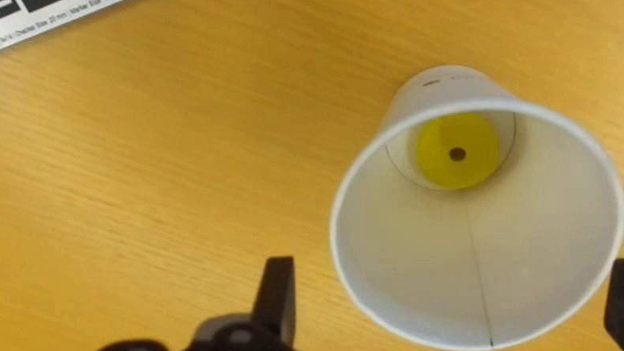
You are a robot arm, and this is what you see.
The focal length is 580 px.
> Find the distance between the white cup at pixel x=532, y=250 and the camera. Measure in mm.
206 millimeters
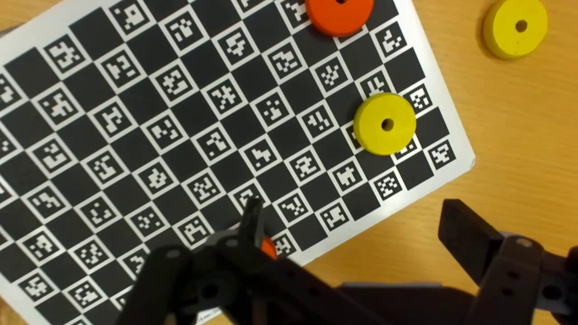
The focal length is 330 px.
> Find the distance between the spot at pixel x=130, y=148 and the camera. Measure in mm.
191 millimeters
